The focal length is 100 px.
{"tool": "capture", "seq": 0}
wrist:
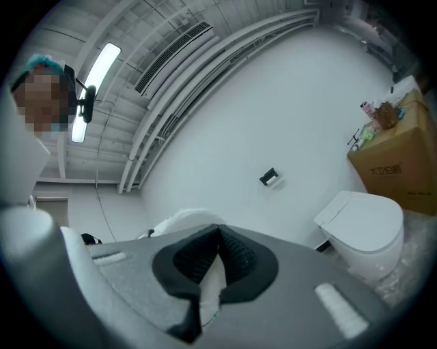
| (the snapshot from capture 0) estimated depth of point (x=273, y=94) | 106.5 cm |
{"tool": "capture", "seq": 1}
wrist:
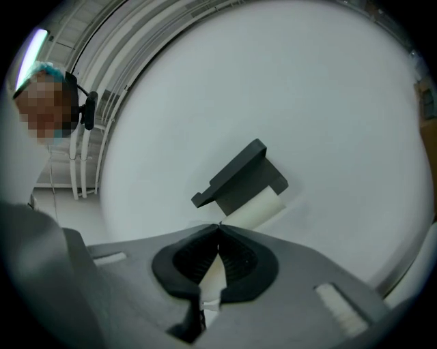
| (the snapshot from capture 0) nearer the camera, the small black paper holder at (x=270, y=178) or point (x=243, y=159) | the small black paper holder at (x=270, y=178) |
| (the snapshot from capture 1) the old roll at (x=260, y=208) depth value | 15.9 cm |
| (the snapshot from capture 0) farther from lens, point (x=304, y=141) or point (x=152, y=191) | point (x=152, y=191) |
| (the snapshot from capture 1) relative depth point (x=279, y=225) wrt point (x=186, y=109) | -14.8 cm |
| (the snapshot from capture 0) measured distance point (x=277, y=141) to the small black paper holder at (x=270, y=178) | 42.3 cm |
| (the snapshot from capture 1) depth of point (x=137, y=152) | 52.3 cm |
